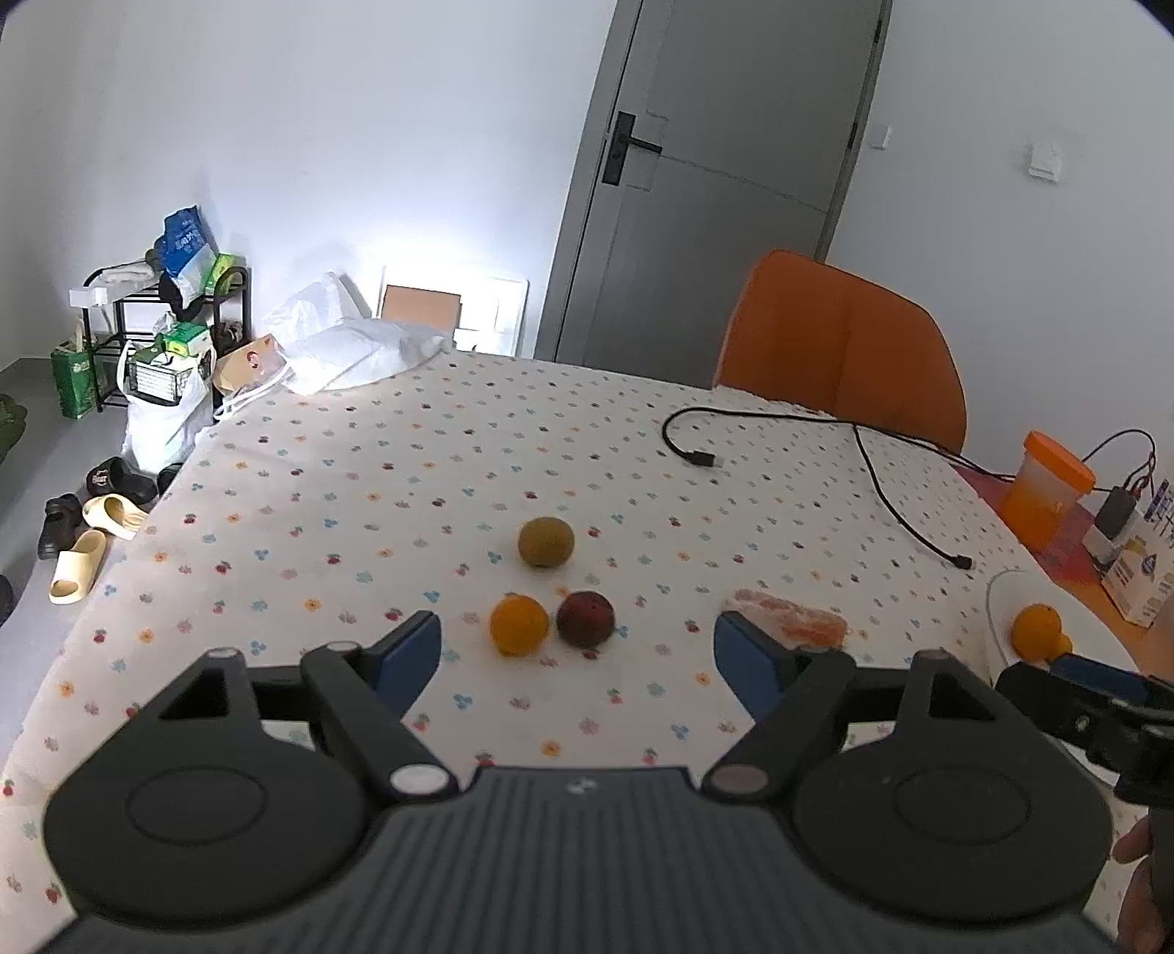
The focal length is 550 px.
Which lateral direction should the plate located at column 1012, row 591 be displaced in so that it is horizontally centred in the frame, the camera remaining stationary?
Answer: Left.
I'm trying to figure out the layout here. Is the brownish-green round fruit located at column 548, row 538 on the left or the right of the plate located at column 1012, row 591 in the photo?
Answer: Left.
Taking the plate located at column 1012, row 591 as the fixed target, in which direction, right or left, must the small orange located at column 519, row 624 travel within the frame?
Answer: Right.
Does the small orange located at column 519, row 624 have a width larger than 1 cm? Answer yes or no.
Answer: Yes.
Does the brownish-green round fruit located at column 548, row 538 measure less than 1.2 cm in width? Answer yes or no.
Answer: No.
